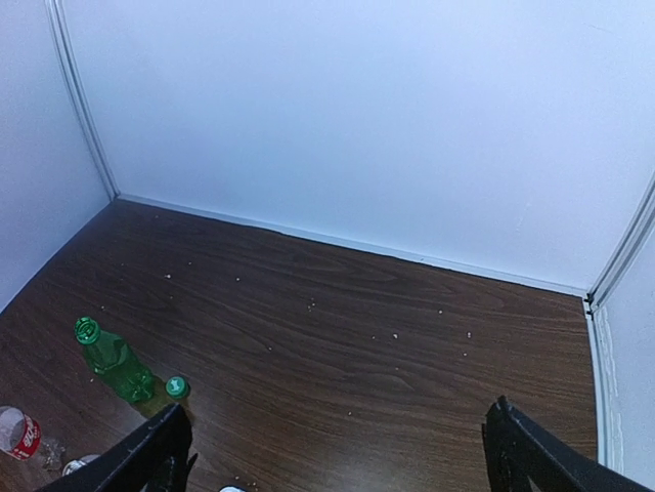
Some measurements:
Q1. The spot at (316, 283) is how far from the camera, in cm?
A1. 57

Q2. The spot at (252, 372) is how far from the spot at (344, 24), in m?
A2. 0.50

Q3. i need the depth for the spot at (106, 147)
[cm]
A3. 74

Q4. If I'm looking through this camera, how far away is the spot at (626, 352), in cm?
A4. 39

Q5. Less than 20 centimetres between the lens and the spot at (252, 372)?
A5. no

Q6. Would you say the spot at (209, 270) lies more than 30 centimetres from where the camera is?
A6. yes

